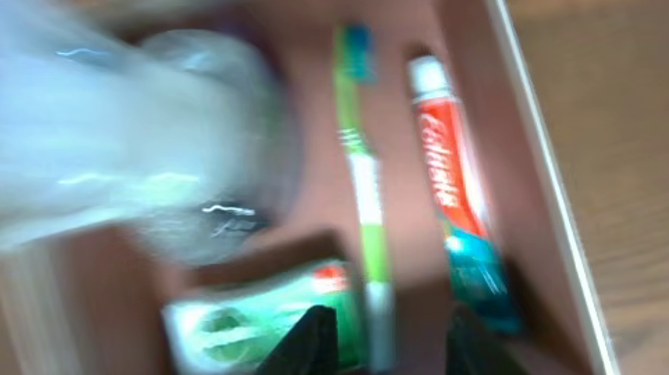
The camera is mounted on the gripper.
**Which way must you shift to be aligned with the toothpaste tube seen at <474, 259>: left or right? Use a full sentence.**
Relative to the gripper, the toothpaste tube seen at <474, 259> is on the right.

**If the gripper moves 140 millimetres in the direction it points, is it still short of the green soap carton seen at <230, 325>, or not?**
no

**how far to strafe and how far to raise or lower to aim at the green toothbrush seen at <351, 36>
[mm] Use a full sentence.**
To center the green toothbrush on the tool axis, the gripper moves 17 millimetres left and 26 millimetres up.

**What is the projected distance from the fingertips to the green toothbrush along the approach direction? [mm] Use a full sentence.**
The gripper's remaining advance to be level with the green toothbrush is 194 millimetres.

